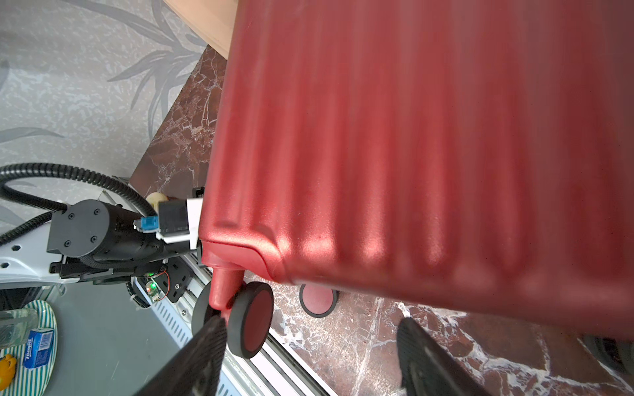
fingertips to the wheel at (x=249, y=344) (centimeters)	12.6
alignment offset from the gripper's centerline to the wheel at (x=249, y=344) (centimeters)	left: 5.2 and down: 10.0
